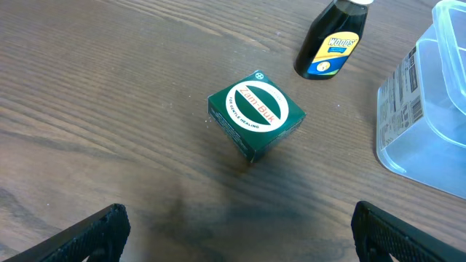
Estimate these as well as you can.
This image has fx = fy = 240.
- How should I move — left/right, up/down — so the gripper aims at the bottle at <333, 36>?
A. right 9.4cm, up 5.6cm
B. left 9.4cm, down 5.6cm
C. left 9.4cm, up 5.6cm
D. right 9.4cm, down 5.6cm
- A
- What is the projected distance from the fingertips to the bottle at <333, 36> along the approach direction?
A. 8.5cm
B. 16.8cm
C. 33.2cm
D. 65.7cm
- B
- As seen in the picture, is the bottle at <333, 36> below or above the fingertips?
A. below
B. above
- B
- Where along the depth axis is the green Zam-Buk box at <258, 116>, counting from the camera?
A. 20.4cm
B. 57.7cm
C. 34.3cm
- A
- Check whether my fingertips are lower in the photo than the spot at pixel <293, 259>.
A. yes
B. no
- B
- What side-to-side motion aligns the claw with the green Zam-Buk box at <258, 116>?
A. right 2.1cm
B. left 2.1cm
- A
